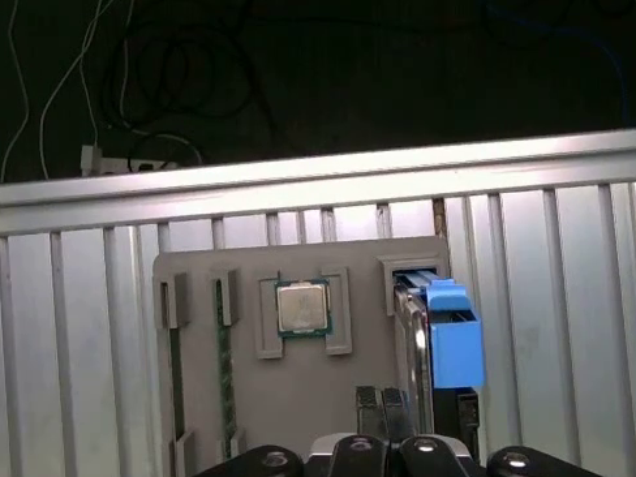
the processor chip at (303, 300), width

About 3.4 cm.

